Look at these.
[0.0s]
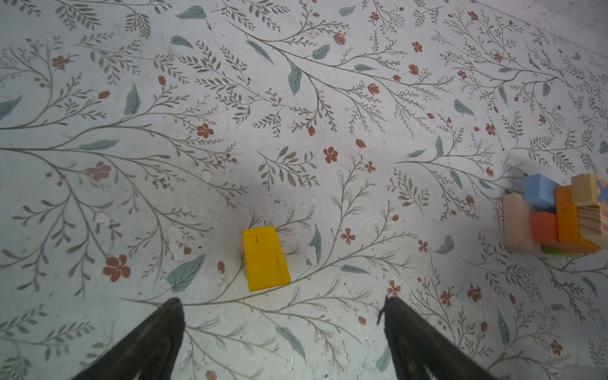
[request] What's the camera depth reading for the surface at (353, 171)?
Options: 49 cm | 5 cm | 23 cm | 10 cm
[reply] 23 cm
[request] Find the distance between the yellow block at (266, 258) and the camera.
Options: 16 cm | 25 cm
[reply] 16 cm
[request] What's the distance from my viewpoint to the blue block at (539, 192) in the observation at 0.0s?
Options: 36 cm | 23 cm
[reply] 23 cm
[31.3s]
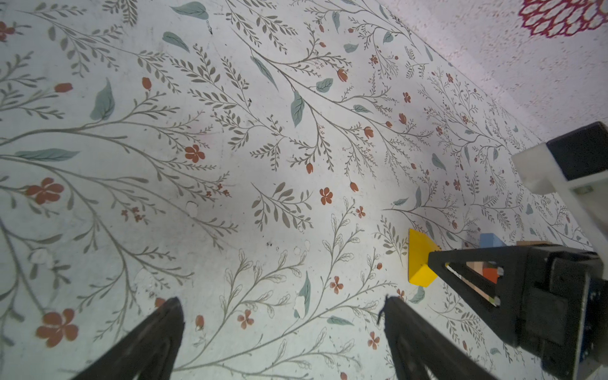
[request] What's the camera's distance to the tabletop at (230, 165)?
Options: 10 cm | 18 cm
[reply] 18 cm
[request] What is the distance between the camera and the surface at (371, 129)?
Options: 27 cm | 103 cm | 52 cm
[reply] 27 cm
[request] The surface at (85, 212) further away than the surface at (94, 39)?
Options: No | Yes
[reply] No
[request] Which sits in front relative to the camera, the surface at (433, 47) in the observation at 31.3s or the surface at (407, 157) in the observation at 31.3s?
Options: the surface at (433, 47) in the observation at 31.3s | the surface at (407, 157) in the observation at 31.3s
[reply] the surface at (407, 157) in the observation at 31.3s
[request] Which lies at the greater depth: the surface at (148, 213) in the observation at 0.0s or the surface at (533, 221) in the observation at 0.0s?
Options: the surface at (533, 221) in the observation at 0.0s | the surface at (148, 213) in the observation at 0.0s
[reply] the surface at (533, 221) in the observation at 0.0s
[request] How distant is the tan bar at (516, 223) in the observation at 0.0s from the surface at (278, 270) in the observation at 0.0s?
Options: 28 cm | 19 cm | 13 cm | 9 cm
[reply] 28 cm
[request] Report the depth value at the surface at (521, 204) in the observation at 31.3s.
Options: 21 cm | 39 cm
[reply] 39 cm
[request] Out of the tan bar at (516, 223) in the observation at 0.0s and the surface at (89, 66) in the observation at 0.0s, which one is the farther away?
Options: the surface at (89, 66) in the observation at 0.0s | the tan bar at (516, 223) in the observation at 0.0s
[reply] the tan bar at (516, 223) in the observation at 0.0s
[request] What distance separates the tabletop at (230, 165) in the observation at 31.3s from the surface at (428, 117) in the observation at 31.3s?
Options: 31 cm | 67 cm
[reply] 31 cm
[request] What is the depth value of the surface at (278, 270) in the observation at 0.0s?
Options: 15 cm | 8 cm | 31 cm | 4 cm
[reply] 15 cm
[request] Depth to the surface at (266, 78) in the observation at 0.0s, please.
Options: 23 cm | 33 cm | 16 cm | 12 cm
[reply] 23 cm
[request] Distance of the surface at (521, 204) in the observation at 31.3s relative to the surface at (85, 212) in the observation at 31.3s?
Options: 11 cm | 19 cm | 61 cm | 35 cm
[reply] 61 cm
